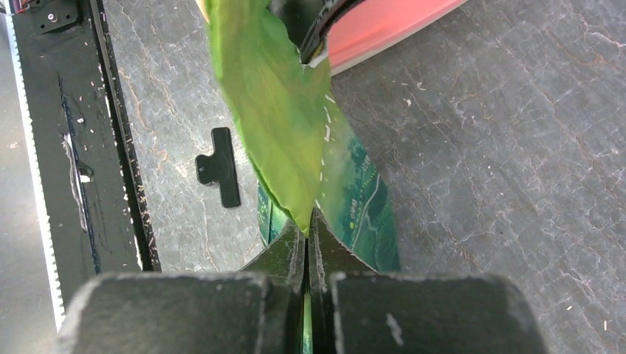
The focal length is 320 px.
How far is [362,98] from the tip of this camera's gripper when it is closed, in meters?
0.273

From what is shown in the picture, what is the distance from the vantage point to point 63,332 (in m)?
0.031

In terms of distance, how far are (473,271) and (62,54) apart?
1.996 ft

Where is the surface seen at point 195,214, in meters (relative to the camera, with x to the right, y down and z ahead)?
(-0.146, 0.047, 0.397)

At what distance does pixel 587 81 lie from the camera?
35.8 centimetres

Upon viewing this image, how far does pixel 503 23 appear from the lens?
1.240 ft

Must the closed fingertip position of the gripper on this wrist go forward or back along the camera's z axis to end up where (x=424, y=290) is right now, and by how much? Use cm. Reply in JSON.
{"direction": "back", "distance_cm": 11.6}

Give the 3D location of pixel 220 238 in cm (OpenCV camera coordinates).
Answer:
(-11.2, 7.5, 38.9)

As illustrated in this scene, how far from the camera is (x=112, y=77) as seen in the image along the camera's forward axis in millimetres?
436

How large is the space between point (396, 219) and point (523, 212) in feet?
0.455

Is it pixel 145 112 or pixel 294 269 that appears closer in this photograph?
pixel 294 269

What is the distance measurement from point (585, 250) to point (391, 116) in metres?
0.253

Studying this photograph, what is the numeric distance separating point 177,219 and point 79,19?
326 millimetres

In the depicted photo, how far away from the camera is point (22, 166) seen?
0.432 metres

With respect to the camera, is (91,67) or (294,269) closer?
(294,269)

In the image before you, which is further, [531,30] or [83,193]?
[83,193]

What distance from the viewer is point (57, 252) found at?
1.342 feet

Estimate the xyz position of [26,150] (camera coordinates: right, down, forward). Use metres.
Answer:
(-0.393, -0.037, 0.434)

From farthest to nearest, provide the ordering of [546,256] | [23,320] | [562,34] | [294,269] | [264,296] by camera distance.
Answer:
[23,320] → [562,34] → [546,256] → [294,269] → [264,296]

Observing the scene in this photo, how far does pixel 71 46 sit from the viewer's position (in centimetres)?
44.7

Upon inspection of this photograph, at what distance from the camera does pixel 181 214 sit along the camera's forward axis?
400mm

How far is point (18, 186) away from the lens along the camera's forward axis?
42.9 cm

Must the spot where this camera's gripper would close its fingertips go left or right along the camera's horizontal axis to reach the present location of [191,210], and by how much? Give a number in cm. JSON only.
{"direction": "left", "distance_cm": 14.9}

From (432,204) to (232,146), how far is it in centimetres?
25.0

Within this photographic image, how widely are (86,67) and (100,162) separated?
0.458ft

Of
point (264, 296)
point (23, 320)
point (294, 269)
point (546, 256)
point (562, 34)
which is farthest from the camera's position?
point (23, 320)

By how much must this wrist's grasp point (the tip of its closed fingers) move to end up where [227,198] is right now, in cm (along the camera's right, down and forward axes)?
(-10.0, 0.7, 23.9)
